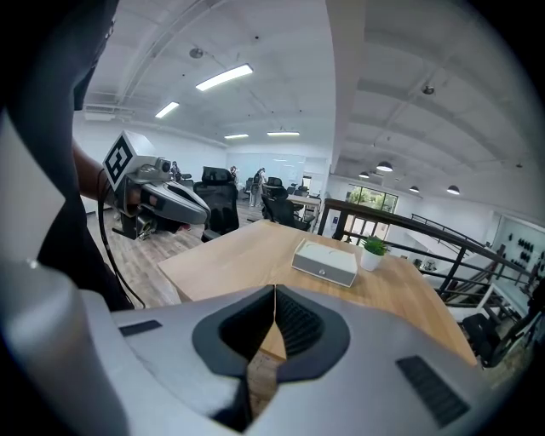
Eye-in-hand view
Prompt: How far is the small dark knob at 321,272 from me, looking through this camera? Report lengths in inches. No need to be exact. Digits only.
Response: 18

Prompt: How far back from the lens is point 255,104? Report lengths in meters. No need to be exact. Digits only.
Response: 3.18

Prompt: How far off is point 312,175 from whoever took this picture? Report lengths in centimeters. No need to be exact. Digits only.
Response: 497

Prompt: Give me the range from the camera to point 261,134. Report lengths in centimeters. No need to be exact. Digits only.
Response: 485

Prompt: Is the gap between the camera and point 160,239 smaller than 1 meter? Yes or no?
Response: no

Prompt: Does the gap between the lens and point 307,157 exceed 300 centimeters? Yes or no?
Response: yes

